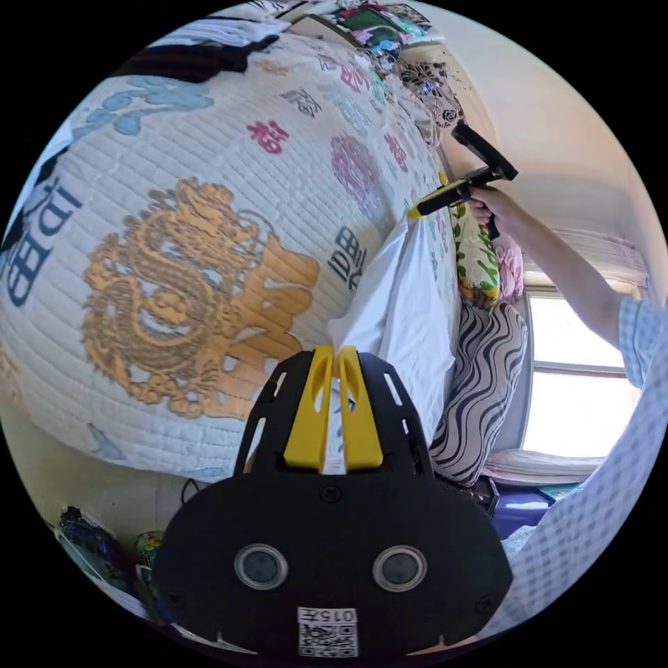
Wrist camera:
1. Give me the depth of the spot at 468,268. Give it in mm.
879mm.
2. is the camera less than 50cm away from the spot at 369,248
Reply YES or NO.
YES.
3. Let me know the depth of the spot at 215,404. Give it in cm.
11.2cm.
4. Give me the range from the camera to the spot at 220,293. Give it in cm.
11.8cm.
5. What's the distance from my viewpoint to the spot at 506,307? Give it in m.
0.840m.
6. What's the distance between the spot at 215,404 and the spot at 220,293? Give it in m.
0.075m.
